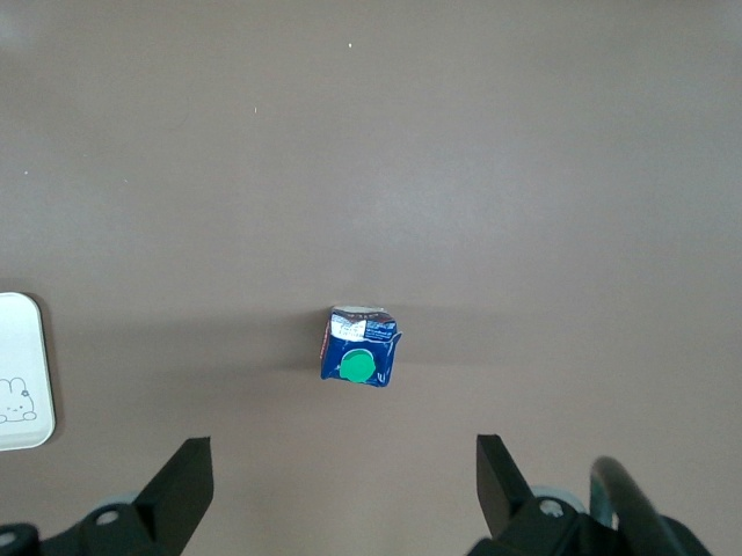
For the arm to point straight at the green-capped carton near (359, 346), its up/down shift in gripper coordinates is 1.4 in down.
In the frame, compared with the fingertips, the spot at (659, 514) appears lower.
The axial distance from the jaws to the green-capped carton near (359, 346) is 10.6 in.
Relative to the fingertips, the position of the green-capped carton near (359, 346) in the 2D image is higher.
